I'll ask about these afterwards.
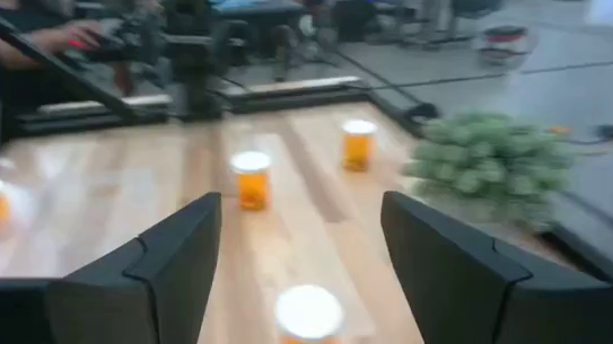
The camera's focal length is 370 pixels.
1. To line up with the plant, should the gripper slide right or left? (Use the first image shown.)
right
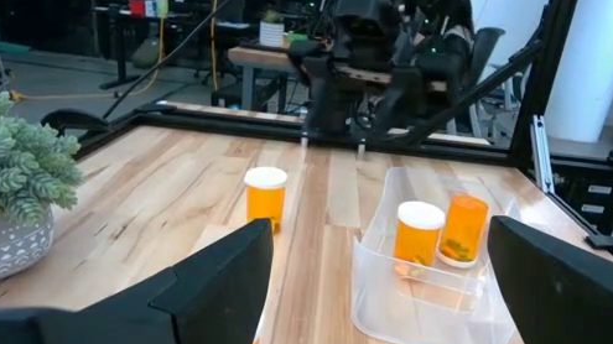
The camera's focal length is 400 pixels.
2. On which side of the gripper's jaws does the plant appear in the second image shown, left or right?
left
